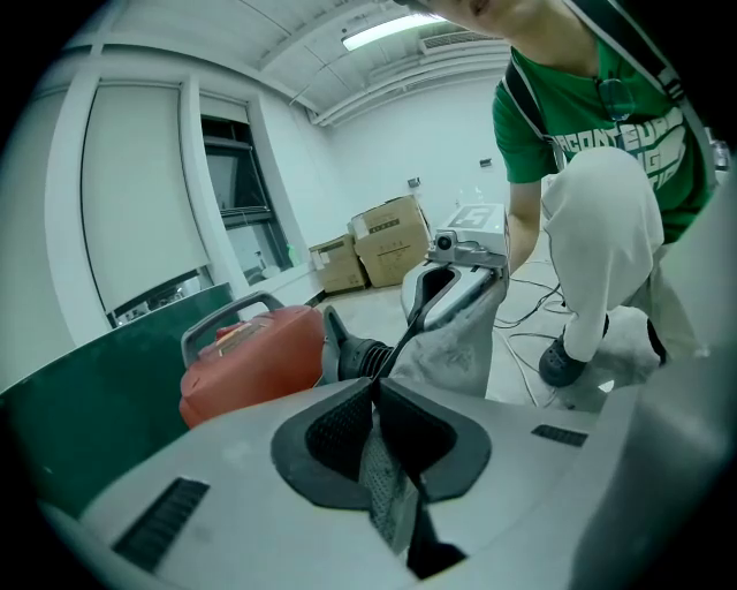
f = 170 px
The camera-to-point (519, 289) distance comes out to 79.0 centimetres.
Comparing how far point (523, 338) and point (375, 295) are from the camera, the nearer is point (523, 338).
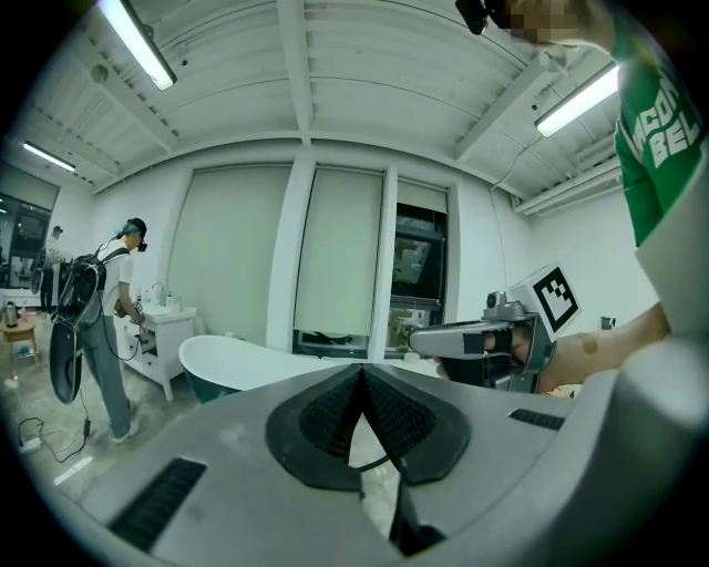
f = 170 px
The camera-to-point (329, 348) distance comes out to 176.3 centimetres.
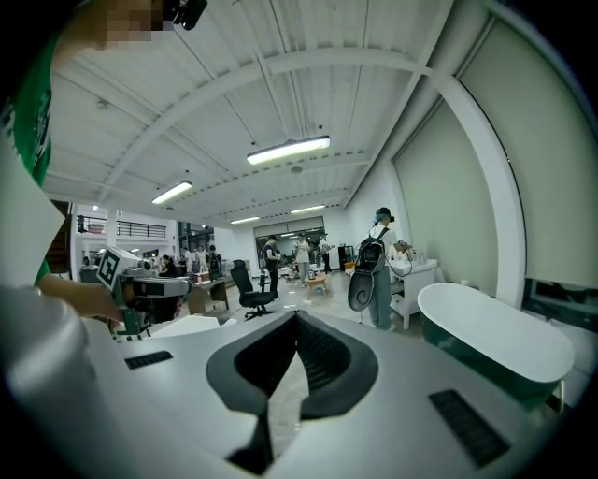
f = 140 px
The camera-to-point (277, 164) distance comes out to 252.8 centimetres.
